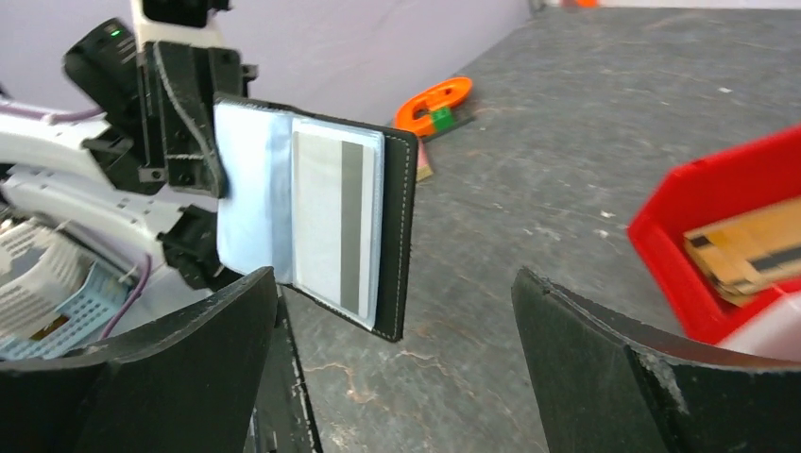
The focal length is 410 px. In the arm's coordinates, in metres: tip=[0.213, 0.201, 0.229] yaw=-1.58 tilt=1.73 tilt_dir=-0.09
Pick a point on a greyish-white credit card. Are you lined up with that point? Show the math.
Greyish-white credit card: at (335, 222)
Where the gripper would land if lowered straight down: below the picture
Gap right in the picture ≈ -0.032 m
Gap up in the picture ≈ 0.048 m
Picture right, in the arm's axes = (cos(yaw), sin(yaw)) = (cos(-1.58), sin(-1.58)) = (-0.009, -1.000)
Picture up, in the arm's axes = (-sin(yaw), cos(yaw)) = (1.000, -0.009)
Move = gap right × picture right + gap up × picture up = -0.032 × (-0.009, -1.000) + 0.048 × (1.000, -0.009) = (0.048, 0.032) m
Goal = tip + move = (0.213, 0.201) + (0.048, 0.032) = (0.261, 0.233) m
Distance to move = √(0.048² + 0.032²) = 0.058 m
Lined up (within 0.02 m)? 0.058 ≥ 0.02, so no
